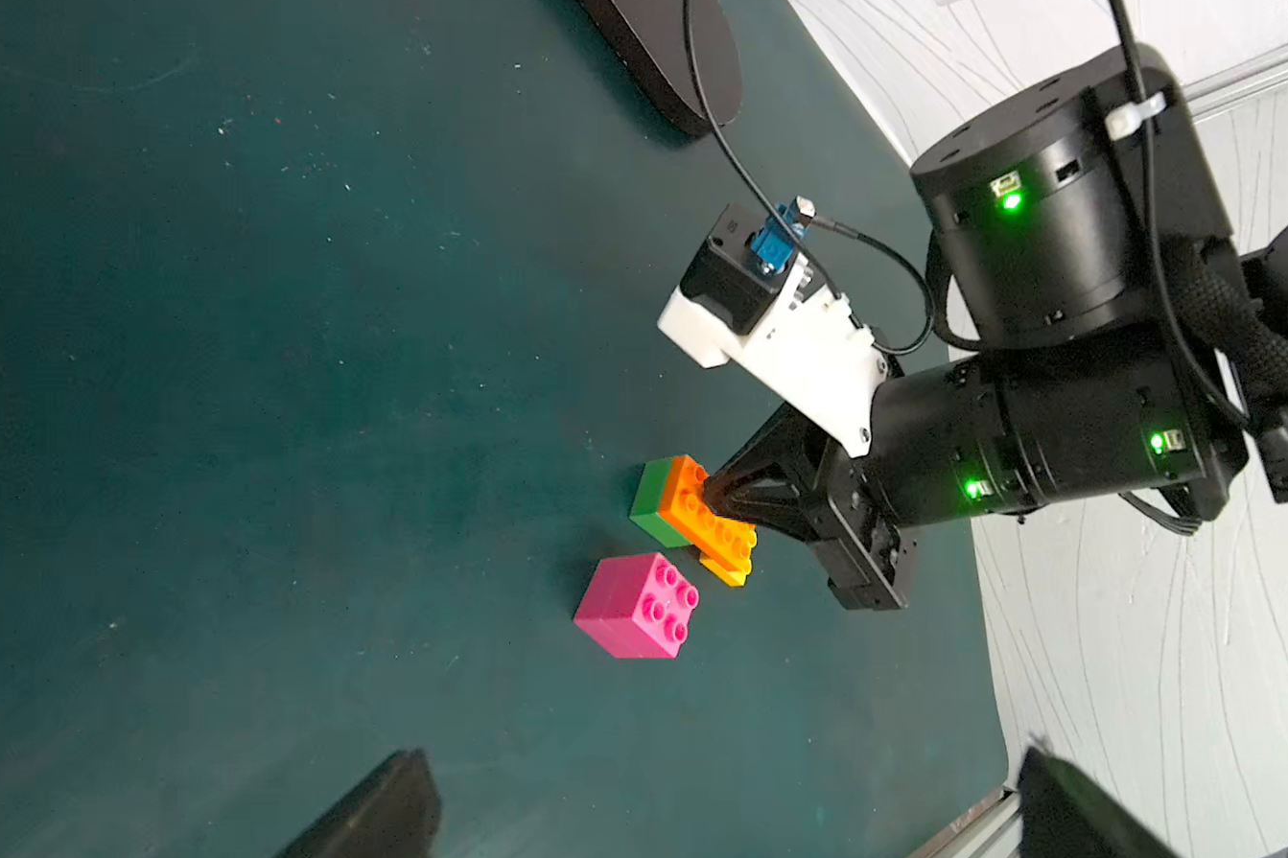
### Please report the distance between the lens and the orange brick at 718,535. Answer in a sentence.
The orange brick at 718,535 sits about 314 mm away.

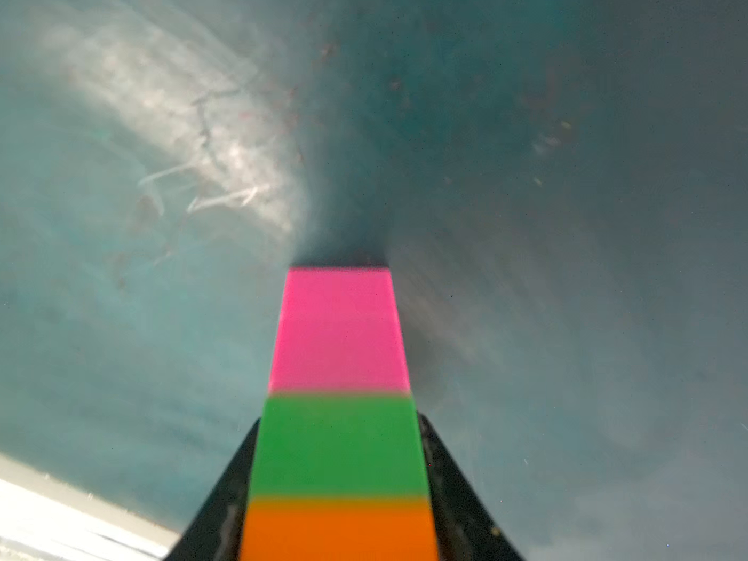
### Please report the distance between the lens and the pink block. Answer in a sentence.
The pink block sits about 86 mm away.

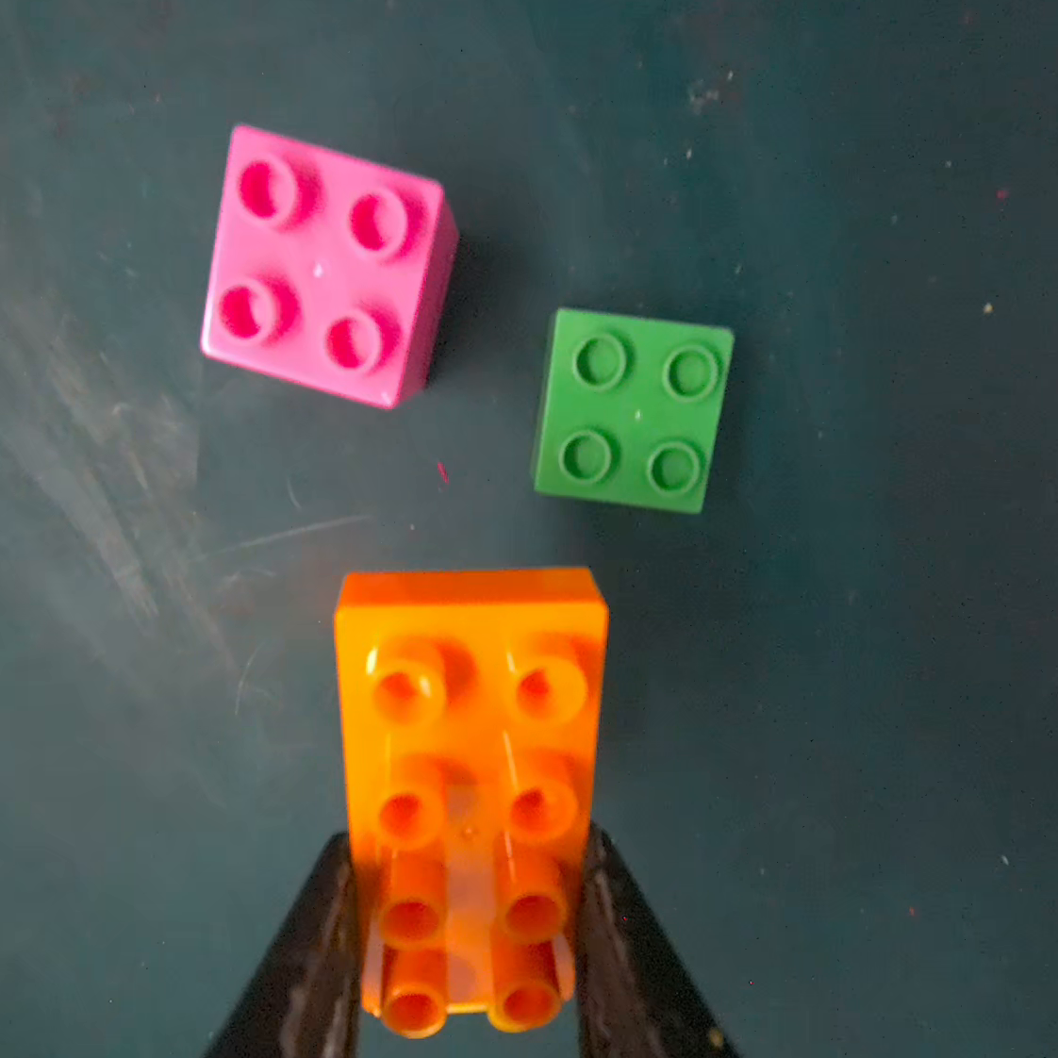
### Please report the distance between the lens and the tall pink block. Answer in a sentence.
The tall pink block sits about 96 mm away.

